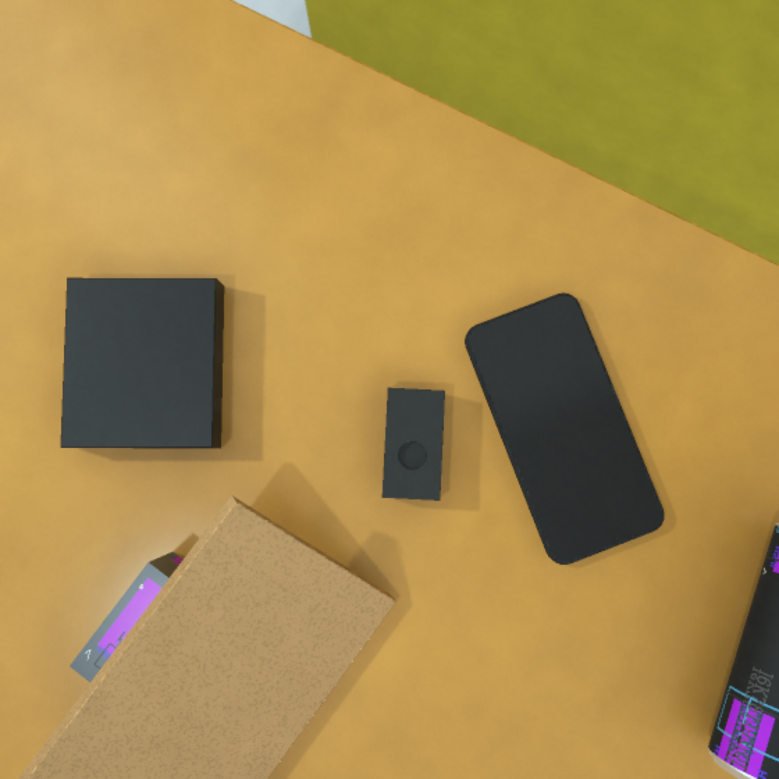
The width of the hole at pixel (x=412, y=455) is 0.016 m.
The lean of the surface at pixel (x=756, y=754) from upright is 52 degrees.
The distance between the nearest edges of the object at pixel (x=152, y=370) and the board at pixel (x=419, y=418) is 0.094 m.
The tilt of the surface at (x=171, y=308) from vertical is 90 degrees.
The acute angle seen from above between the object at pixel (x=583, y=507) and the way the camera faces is 23 degrees.
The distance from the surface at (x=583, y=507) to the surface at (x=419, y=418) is 0.105 m.
